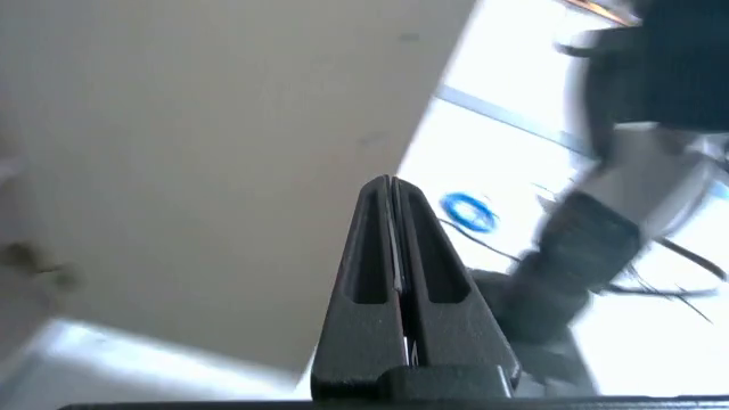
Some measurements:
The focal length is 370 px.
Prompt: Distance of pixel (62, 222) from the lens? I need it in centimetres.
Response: 44.0cm

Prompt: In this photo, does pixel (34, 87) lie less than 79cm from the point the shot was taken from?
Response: yes

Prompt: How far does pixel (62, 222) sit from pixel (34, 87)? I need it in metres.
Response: 0.173m

